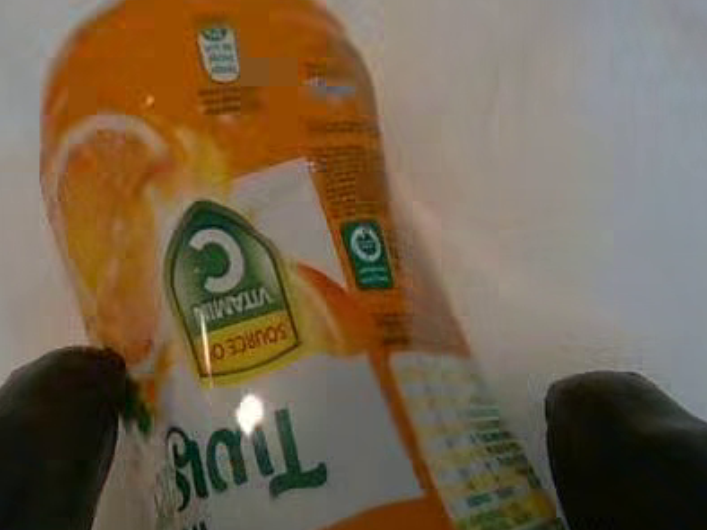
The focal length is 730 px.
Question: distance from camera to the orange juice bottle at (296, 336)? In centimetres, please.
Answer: 8.2 cm

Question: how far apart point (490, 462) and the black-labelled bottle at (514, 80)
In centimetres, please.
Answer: Can't see any black-labelled bottle

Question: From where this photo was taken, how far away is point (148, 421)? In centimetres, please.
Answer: 8.8 cm

